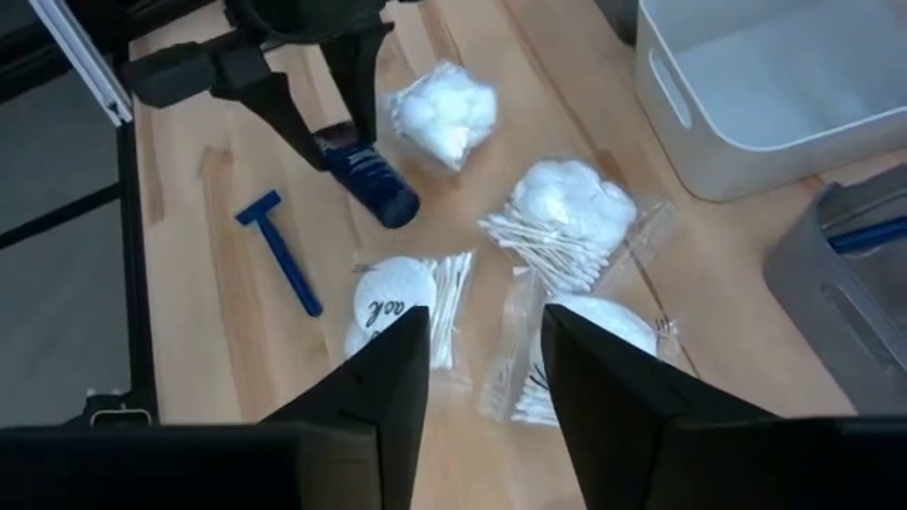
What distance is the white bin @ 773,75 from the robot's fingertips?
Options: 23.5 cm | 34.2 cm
34.2 cm
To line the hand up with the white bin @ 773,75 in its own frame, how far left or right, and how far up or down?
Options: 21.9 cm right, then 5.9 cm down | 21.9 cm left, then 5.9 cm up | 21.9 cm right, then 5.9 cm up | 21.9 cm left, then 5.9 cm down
21.9 cm right, then 5.9 cm up
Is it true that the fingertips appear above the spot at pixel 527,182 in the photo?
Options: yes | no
no
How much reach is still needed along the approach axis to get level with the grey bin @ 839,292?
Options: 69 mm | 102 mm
102 mm
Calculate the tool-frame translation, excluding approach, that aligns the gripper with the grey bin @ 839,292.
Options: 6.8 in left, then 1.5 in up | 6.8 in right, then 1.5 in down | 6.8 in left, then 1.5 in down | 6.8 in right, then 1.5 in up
6.8 in right, then 1.5 in down
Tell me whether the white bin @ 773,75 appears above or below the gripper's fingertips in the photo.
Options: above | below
above
